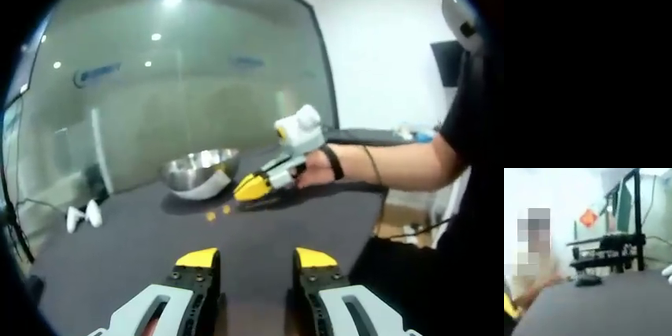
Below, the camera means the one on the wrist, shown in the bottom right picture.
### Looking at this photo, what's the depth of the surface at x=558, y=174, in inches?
131.0 inches

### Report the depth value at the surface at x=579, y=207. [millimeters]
3550 millimeters

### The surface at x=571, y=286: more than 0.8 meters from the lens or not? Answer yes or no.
No

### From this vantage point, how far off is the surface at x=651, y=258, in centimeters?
138.2 centimeters

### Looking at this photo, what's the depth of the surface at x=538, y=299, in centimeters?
52.7 centimeters

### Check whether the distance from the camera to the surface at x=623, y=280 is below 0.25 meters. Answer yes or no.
No

